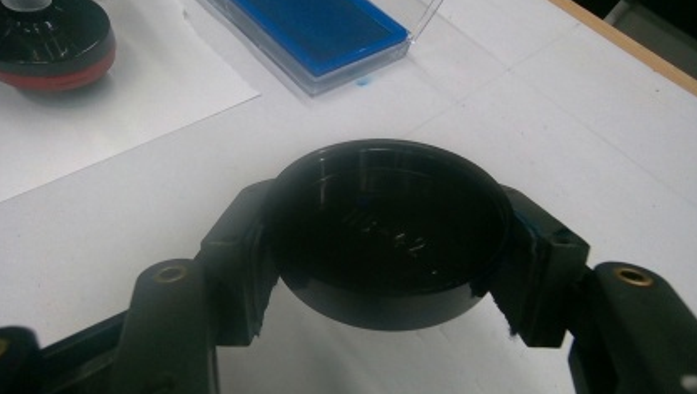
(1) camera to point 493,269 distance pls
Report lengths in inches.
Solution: about 3 inches
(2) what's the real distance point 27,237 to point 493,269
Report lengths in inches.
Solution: about 6 inches
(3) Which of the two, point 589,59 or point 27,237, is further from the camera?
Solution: point 589,59
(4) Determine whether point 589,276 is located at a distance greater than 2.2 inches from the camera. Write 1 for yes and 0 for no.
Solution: 1
